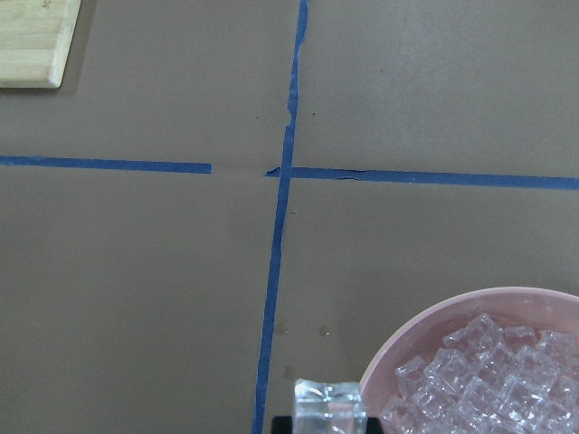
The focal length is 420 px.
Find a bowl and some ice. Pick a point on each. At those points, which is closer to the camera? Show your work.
Bowl: at (537, 307), depth ≈ 25.9 cm
Ice: at (409, 374), depth ≈ 30.0 cm
Comparison: 25.9 < 30.0
Closer: bowl
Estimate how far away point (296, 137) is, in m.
0.392
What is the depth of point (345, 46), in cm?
40.2
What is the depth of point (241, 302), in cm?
37.0
